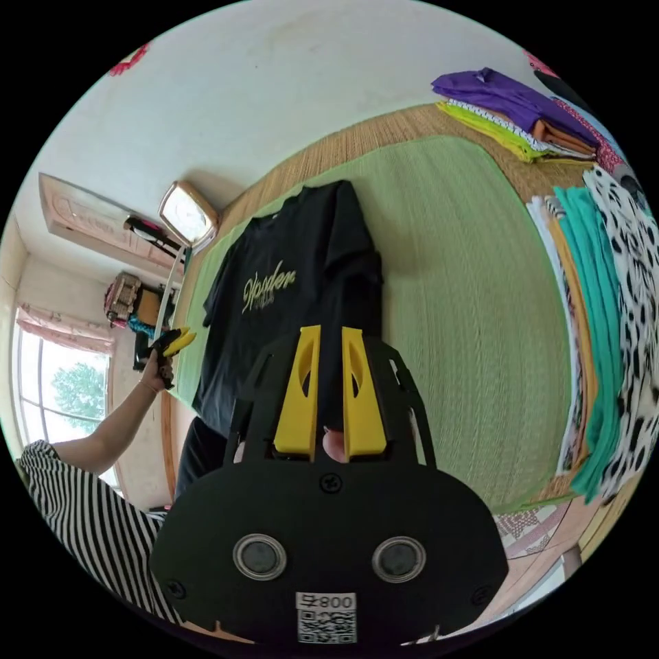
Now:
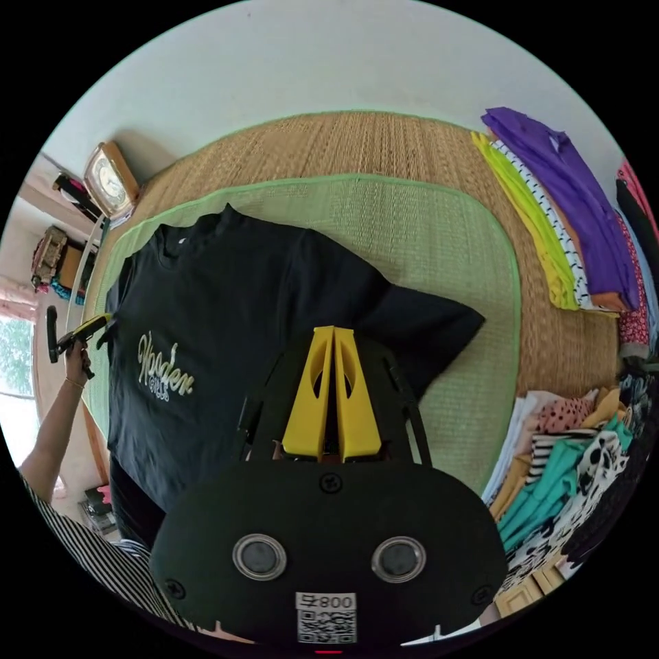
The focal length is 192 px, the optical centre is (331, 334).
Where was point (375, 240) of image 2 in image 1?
[399, 169]
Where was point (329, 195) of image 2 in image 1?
[367, 163]
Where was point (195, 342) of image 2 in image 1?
[300, 252]
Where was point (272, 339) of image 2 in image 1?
[356, 223]
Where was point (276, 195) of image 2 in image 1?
[336, 173]
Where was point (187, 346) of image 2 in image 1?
[293, 257]
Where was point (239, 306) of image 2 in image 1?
[330, 220]
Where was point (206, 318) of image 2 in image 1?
[307, 237]
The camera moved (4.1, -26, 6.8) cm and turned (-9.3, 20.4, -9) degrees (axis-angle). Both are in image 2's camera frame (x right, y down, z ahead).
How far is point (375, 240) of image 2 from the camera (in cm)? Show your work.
In image 1: (399, 169)
Lens distortion: too large to triangulate
Depth by eye ~ 21.6 cm
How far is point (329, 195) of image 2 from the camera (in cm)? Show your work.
In image 1: (367, 163)
Lens distortion: too large to triangulate
Depth by eye ~ 23.5 cm
